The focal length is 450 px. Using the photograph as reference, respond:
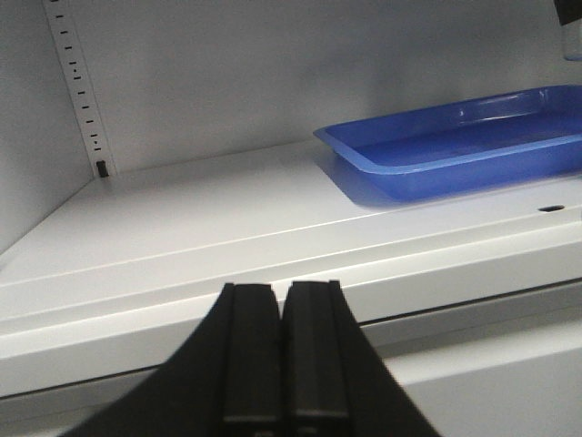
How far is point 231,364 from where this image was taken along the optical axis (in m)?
0.08

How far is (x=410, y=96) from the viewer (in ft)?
2.24

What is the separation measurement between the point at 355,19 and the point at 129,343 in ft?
1.82

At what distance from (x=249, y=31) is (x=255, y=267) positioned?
446 mm

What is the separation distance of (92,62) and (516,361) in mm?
594

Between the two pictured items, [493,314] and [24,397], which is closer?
[24,397]

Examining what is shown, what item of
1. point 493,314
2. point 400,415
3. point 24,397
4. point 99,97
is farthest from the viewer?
point 99,97

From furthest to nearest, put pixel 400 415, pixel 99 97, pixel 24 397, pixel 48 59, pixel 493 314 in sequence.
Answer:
1. pixel 99 97
2. pixel 48 59
3. pixel 493 314
4. pixel 24 397
5. pixel 400 415

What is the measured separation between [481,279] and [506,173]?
0.11m

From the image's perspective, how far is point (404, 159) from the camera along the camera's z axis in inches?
18.41

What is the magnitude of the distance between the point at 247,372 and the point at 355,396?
1.9 centimetres

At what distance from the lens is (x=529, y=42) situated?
0.68 metres

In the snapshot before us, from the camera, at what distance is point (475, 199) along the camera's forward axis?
32.4 centimetres

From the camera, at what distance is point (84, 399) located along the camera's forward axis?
0.820ft

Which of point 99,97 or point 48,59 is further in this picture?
point 99,97

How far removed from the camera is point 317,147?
1.979 ft

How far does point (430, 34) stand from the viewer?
662mm

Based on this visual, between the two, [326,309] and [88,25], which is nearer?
[326,309]

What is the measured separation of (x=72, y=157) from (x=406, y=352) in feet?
1.60

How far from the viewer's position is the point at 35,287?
0.30m

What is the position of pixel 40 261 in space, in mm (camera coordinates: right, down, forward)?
(-186, 49, 352)

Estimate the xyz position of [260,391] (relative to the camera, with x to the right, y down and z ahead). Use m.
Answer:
(-0.003, 0.032, 0.076)

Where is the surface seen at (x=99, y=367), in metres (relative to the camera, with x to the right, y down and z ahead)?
(-0.097, 0.090, 0.243)
